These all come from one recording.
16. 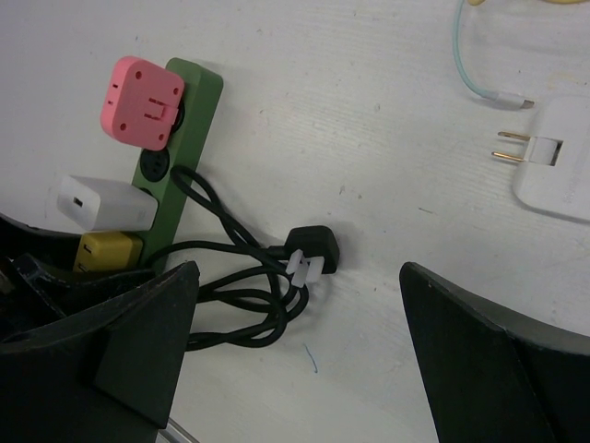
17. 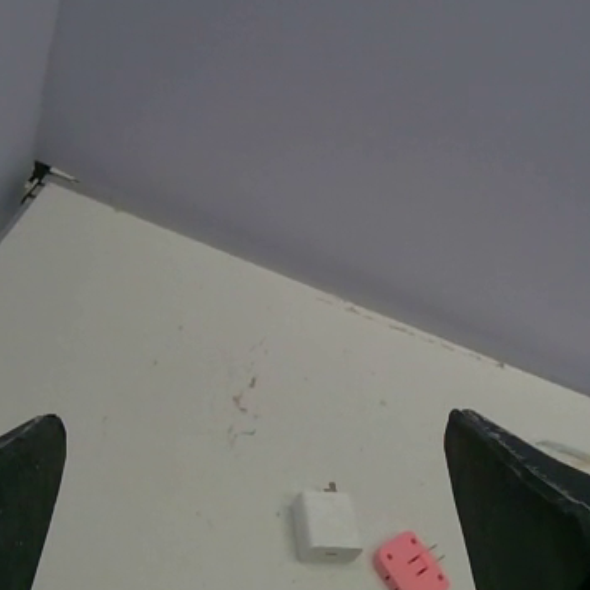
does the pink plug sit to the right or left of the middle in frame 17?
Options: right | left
right
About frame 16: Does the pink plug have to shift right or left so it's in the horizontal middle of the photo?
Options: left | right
right
